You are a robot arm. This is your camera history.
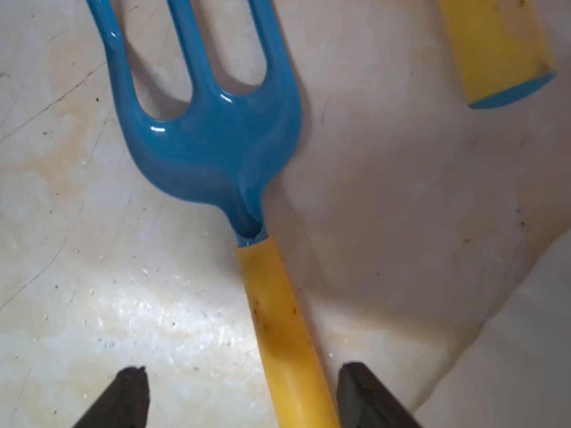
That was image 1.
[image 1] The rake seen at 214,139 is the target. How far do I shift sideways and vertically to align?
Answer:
Left: 1.1 cm, then up: 5.3 cm.
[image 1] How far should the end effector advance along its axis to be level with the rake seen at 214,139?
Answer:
6.6 cm.
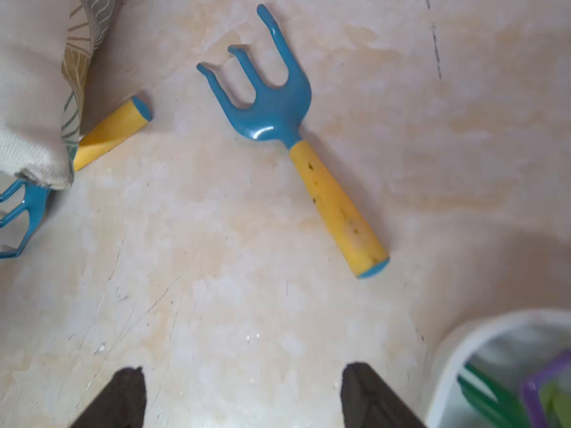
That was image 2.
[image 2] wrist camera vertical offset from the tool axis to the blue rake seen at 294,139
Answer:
Up: 2.1 cm.
